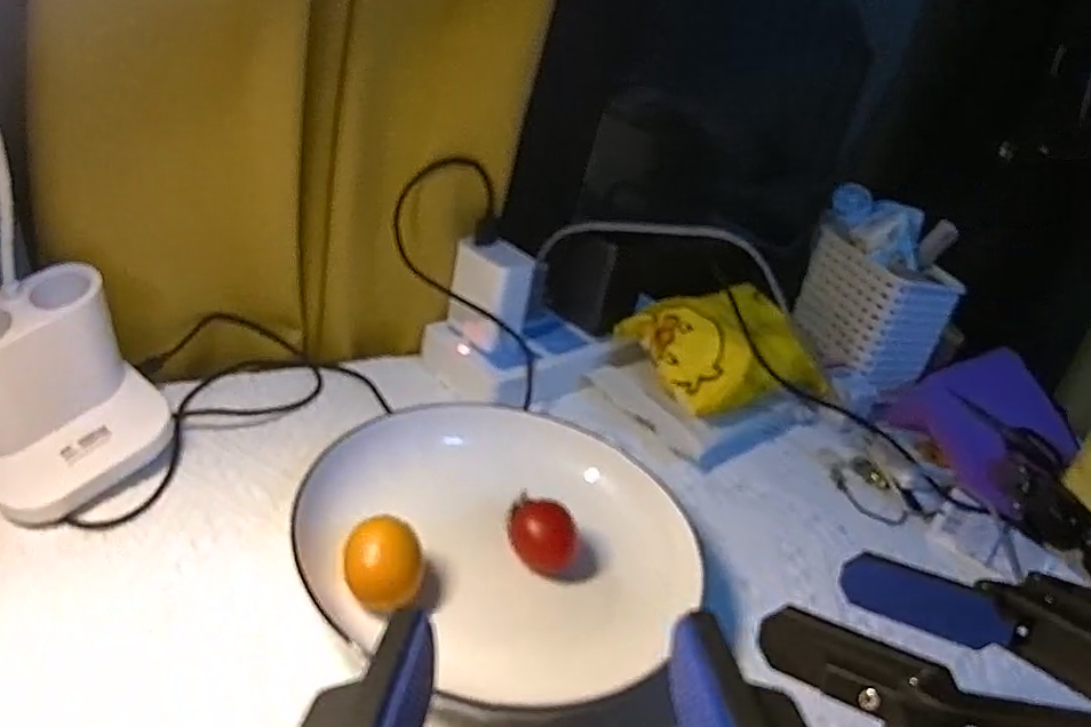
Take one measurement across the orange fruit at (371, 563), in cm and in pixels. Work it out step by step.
Physical size ~ 3.2 cm
Edge pixels: (343, 563), (424, 563)
Size in the image = 424 - 343 = 81 px
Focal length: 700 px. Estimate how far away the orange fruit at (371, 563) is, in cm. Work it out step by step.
Depth = focal length * physical size / size in the image = 700 * 3.2 / 81 = 27.7 cm
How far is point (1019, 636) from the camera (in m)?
0.17
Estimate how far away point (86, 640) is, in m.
0.22
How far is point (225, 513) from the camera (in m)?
0.30
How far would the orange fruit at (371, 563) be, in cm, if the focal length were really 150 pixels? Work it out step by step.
Depth = focal length * physical size / size in the image = 150 * 3.2 / 81 = 5.9 cm
